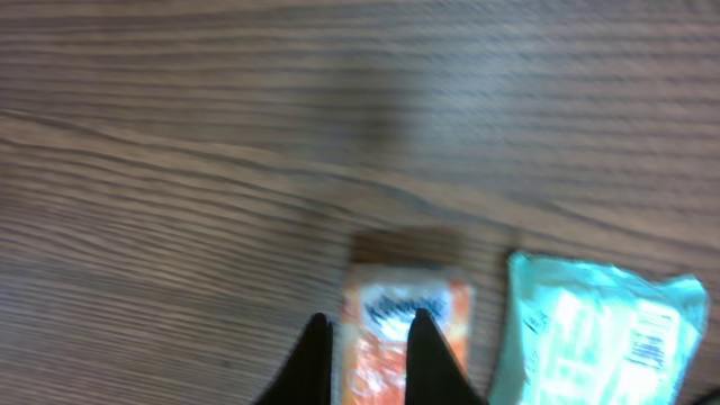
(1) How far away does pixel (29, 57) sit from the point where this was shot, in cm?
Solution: Approximately 16.4 cm.
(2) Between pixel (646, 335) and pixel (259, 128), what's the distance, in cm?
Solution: ~18.1 cm
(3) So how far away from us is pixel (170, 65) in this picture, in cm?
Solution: 16.0 cm, roughly.
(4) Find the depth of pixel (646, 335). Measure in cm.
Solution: 14.4 cm or so.
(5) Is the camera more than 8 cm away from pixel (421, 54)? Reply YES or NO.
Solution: YES.
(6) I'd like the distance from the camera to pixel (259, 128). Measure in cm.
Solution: Roughly 16.2 cm from the viewpoint.
